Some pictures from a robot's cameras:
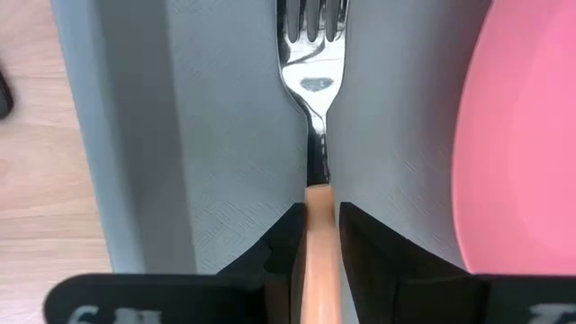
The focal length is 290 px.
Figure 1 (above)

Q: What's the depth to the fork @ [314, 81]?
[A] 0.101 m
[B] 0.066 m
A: [A] 0.101 m
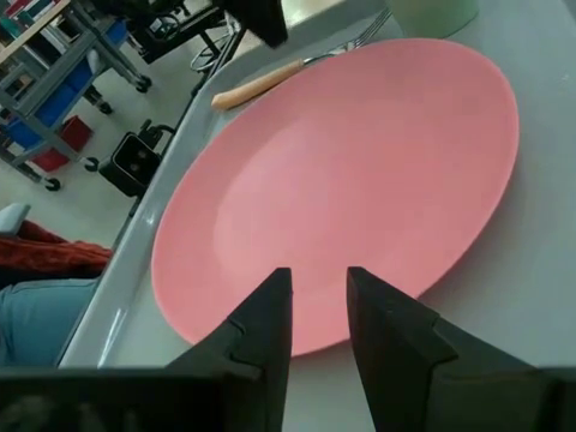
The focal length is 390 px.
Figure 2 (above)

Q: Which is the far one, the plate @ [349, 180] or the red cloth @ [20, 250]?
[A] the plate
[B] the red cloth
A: [B] the red cloth
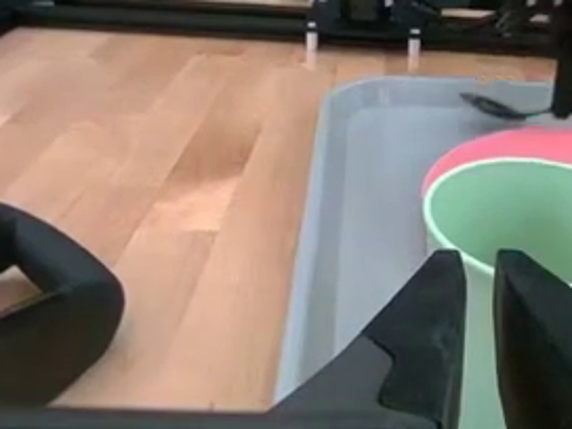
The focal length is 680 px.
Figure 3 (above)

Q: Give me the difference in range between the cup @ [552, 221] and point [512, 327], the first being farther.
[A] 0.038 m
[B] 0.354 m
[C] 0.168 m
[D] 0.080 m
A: [C] 0.168 m
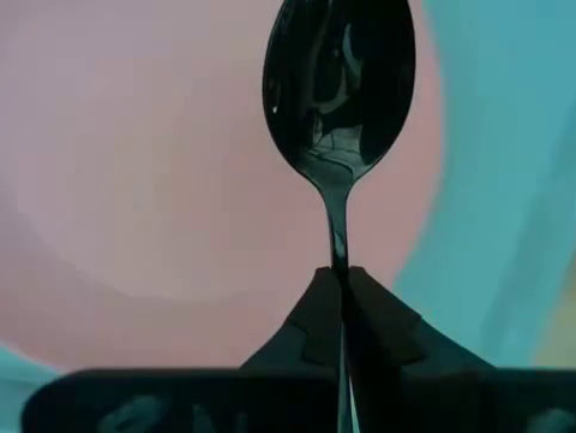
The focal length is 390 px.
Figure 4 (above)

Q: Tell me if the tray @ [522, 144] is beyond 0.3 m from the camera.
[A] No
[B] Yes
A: [A] No
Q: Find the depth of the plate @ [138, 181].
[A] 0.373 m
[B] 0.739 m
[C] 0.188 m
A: [C] 0.188 m
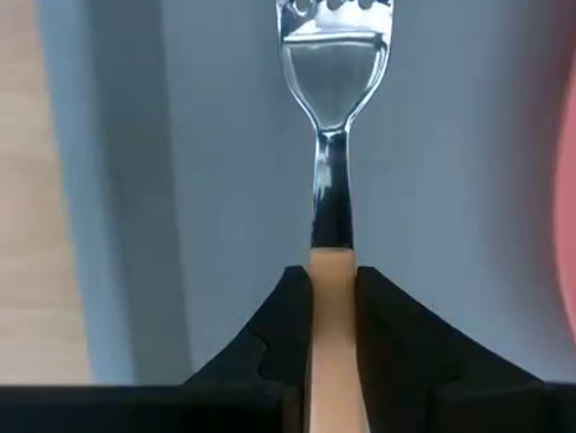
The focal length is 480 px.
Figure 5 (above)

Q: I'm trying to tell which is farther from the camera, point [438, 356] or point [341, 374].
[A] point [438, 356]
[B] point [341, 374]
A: [B] point [341, 374]
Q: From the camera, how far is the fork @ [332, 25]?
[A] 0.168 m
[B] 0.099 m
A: [B] 0.099 m
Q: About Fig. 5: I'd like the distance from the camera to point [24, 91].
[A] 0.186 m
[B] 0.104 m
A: [B] 0.104 m
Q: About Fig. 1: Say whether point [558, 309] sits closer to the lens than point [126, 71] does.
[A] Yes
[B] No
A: [A] Yes
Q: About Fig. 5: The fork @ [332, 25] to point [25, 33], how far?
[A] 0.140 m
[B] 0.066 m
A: [B] 0.066 m
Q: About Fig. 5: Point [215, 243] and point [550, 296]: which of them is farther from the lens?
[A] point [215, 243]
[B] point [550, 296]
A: [B] point [550, 296]
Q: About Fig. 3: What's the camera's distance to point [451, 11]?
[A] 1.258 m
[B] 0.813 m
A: [B] 0.813 m
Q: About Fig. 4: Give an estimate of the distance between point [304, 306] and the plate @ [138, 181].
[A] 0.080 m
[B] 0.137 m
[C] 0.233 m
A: [B] 0.137 m
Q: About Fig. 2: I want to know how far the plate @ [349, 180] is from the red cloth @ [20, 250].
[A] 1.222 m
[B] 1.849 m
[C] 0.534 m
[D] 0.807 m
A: [D] 0.807 m
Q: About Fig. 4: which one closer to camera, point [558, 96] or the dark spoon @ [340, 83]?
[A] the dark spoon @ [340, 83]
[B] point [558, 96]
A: [A] the dark spoon @ [340, 83]
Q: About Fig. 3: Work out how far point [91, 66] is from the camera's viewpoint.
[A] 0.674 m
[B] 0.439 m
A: [A] 0.674 m
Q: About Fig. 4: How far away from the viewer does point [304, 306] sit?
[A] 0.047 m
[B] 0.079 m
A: [B] 0.079 m
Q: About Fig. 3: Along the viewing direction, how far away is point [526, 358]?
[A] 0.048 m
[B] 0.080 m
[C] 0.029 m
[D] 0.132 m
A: [B] 0.080 m
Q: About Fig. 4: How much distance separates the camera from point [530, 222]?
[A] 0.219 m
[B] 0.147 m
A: [A] 0.219 m
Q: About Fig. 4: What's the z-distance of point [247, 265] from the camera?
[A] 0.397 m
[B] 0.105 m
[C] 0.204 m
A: [C] 0.204 m
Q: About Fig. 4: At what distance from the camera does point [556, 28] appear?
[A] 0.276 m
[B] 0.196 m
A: [B] 0.196 m
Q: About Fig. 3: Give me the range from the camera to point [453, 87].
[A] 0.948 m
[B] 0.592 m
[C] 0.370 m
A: [B] 0.592 m
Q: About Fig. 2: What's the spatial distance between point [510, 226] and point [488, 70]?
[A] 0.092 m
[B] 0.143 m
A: [A] 0.092 m
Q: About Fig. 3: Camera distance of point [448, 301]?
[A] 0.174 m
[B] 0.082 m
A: [B] 0.082 m
